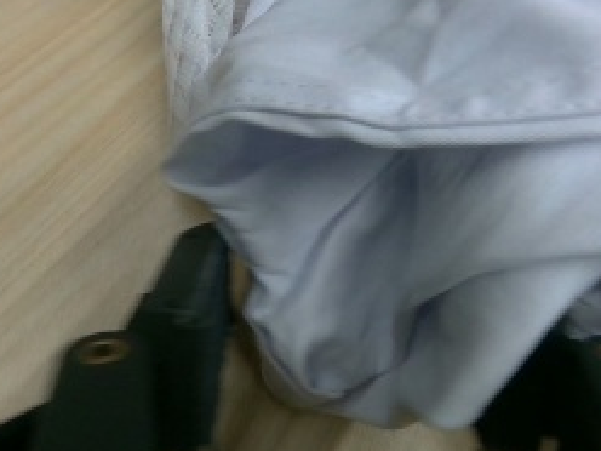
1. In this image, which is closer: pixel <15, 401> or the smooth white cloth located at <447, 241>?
smooth white cloth located at <447, 241>
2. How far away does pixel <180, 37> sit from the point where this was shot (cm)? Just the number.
11.0
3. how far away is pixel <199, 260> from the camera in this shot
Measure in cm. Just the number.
8.5
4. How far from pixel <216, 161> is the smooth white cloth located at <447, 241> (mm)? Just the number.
39
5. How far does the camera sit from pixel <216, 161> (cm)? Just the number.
8.7
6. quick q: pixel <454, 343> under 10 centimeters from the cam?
yep
